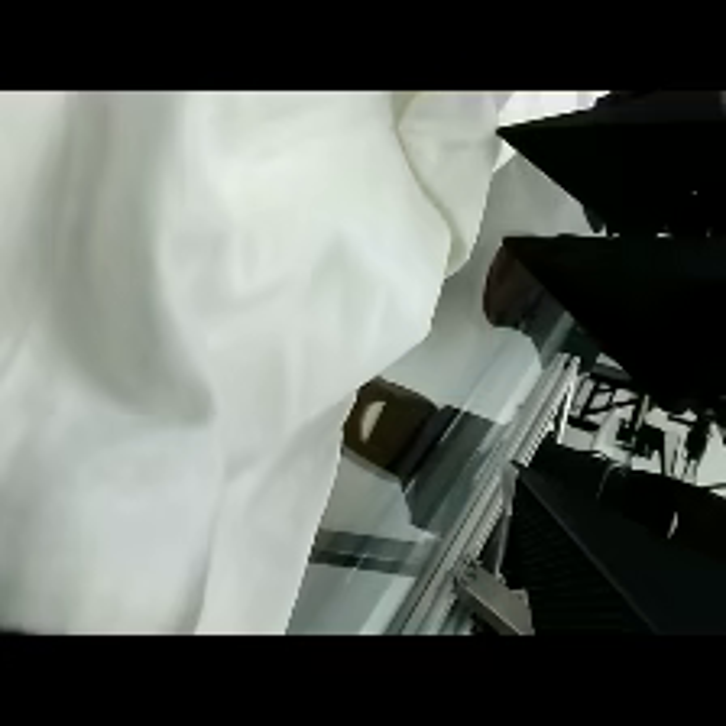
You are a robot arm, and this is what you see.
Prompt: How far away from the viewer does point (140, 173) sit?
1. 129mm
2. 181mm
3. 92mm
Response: 2

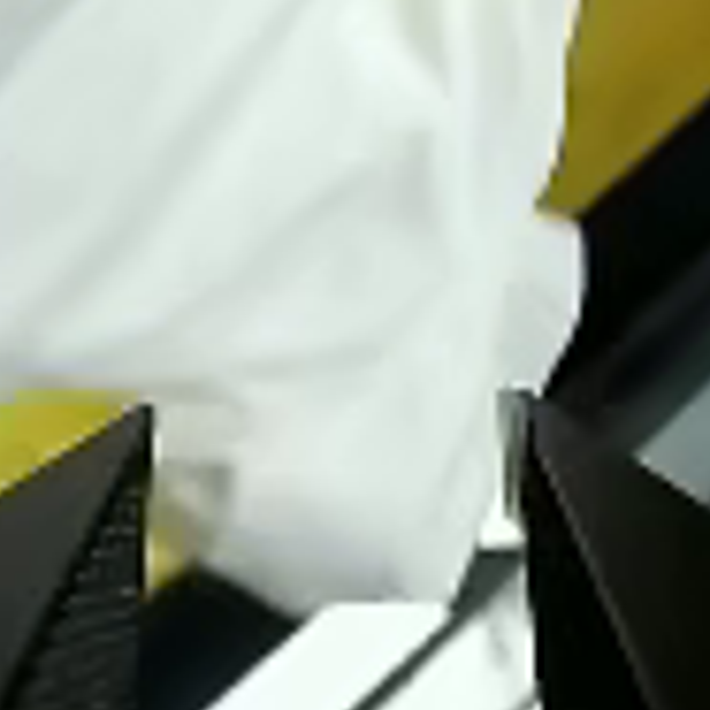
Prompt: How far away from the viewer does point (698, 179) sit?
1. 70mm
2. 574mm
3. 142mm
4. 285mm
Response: 2

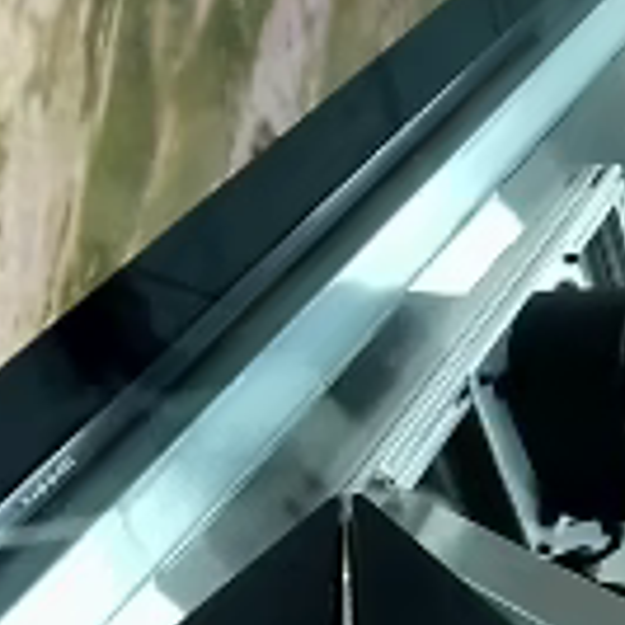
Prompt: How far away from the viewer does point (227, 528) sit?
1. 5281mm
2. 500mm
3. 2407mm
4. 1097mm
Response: 2

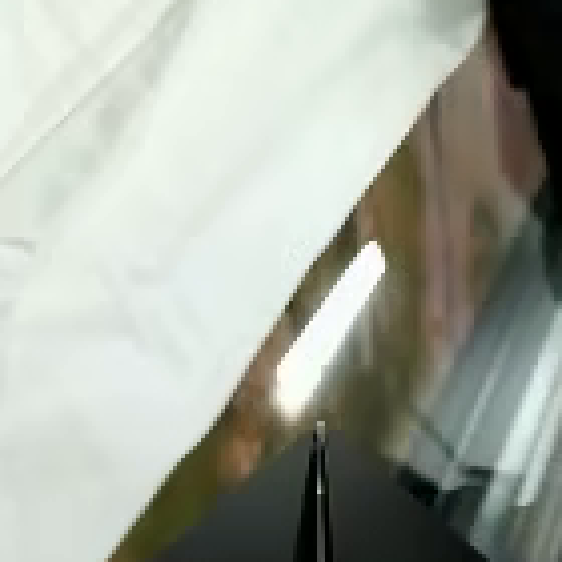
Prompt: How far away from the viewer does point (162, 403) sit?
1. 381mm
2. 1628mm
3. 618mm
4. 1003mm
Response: 1

